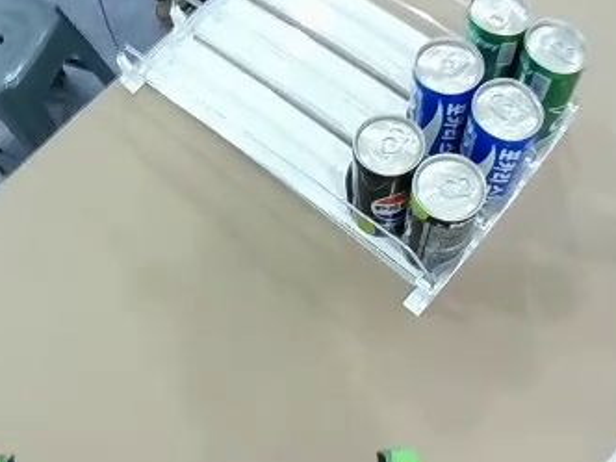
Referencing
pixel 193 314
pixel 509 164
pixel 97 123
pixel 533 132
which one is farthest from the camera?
pixel 97 123

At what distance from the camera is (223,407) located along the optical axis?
54.0 centimetres

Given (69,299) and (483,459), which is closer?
(483,459)

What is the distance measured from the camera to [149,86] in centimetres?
66.1

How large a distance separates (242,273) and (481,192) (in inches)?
8.91

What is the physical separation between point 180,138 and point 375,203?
222mm

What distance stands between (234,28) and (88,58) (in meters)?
0.922

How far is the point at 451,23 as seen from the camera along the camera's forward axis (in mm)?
668

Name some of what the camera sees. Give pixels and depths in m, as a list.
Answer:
- dispenser (294, 47): 0.663 m

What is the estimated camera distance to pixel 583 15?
666 millimetres

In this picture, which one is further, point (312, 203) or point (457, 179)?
point (312, 203)

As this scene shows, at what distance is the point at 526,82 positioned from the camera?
1.646ft

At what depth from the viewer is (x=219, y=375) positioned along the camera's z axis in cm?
55.0

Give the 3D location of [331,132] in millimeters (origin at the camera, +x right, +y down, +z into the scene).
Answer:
(23, -93, 626)

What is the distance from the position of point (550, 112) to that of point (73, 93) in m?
1.446

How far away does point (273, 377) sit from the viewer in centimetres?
54.7

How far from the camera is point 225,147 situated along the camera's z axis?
630 mm

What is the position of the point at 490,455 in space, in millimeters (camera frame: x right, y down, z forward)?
(154, 180, 512)
